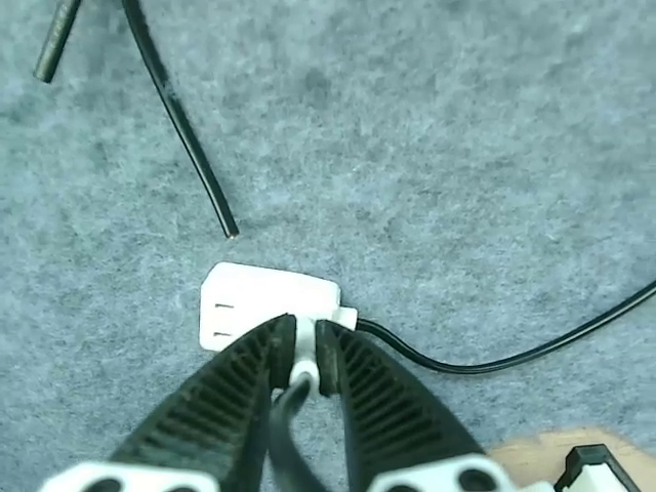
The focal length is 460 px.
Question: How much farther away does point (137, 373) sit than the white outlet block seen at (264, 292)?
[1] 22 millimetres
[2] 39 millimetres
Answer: [2] 39 millimetres

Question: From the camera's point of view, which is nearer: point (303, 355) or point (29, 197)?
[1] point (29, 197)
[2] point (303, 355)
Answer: [2] point (303, 355)

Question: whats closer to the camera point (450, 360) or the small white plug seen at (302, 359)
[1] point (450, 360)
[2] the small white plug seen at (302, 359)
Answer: [2] the small white plug seen at (302, 359)

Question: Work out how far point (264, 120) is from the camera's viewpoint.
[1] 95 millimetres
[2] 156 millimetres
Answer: [2] 156 millimetres

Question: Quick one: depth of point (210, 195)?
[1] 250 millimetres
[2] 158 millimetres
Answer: [2] 158 millimetres

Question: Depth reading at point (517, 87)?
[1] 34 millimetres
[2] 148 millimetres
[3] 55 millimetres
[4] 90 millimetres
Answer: [2] 148 millimetres

